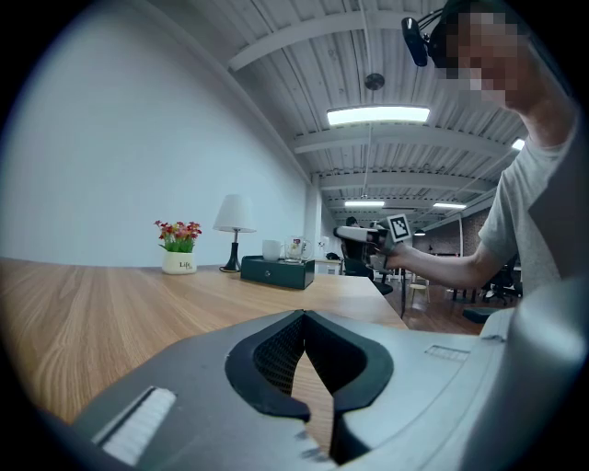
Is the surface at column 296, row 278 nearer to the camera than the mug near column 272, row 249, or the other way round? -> The surface at column 296, row 278.
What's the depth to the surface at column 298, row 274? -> 41.9 centimetres.
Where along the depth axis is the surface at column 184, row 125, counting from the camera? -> 63.9 centimetres.
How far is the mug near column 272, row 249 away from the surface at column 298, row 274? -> 16.5 centimetres.
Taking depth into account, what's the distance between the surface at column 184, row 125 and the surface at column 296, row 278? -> 118.6 centimetres.
